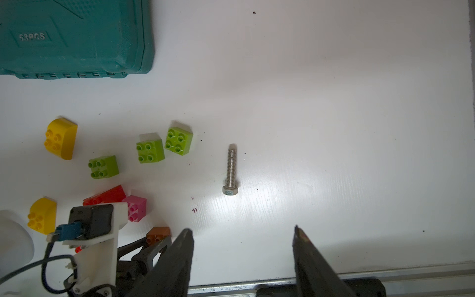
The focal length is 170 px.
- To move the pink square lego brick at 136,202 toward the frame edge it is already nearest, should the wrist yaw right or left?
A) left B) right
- B
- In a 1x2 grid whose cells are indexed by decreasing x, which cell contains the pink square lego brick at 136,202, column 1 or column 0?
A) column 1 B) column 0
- A
